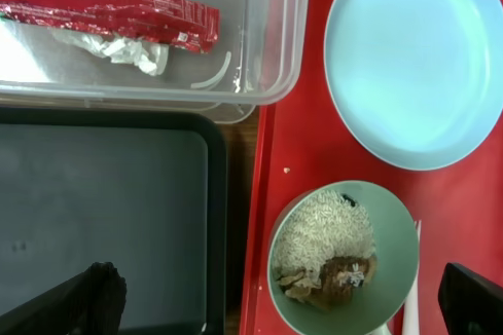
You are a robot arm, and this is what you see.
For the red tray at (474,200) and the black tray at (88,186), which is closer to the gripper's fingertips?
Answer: the black tray
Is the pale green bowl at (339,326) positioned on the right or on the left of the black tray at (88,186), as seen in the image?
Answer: right
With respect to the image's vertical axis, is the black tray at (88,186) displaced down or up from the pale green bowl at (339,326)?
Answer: up
